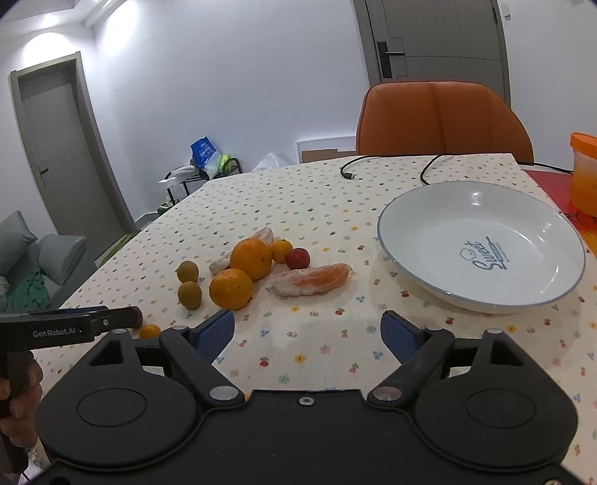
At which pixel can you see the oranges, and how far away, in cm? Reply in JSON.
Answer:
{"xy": [231, 288], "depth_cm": 23.4}

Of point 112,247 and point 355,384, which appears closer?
point 355,384

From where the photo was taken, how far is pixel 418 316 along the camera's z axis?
200mm

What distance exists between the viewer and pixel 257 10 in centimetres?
128.6

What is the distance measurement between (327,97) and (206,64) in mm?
919

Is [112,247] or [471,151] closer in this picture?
[471,151]

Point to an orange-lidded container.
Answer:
(584, 174)

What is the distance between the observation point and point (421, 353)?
7.3 centimetres

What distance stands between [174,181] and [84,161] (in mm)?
1146

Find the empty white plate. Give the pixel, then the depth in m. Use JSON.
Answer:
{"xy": [481, 243], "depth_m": 0.247}

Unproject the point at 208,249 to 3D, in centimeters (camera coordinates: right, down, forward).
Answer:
(-13.1, 0.3, 35.6)

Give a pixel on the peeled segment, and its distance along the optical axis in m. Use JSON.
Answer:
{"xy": [312, 279], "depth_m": 0.237}

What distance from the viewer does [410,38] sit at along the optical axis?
118.7cm

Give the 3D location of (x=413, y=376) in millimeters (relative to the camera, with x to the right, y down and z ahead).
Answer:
(27, 33, 62)

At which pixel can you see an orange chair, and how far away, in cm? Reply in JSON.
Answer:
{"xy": [442, 119], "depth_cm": 59.8}

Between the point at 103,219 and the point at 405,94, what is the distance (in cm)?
280.7

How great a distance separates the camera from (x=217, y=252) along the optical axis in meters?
0.35

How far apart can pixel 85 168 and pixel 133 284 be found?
8.622 ft

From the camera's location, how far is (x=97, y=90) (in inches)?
70.69

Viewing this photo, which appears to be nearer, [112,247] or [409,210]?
[409,210]

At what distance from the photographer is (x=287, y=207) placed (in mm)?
414

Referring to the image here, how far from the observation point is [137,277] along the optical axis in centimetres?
33.4

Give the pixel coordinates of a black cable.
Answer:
(425,169)
